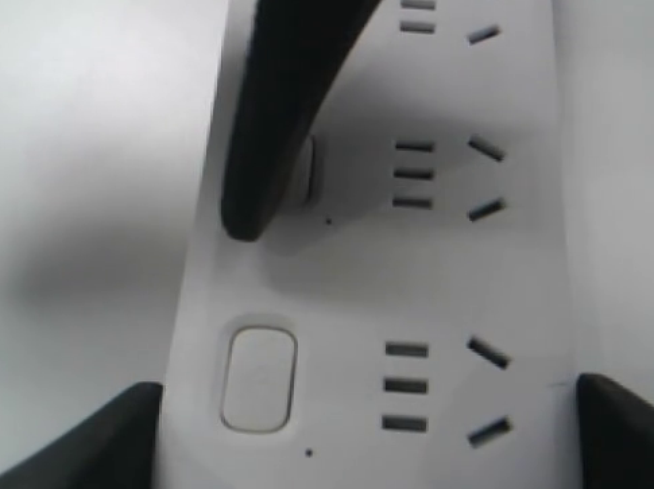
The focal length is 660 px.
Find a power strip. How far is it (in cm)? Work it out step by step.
Location: (364, 267)
Endpoints: (181, 292), (569, 292)
Size in pixels = 569 - 181 = 388 px
Real size: about 6.9 cm
Distance = focal length * real size / size in pixels = 660 * 6.9 / 388 = 11.7 cm
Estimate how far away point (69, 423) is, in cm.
13.6
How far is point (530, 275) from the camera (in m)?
0.121
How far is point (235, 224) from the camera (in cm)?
10.8
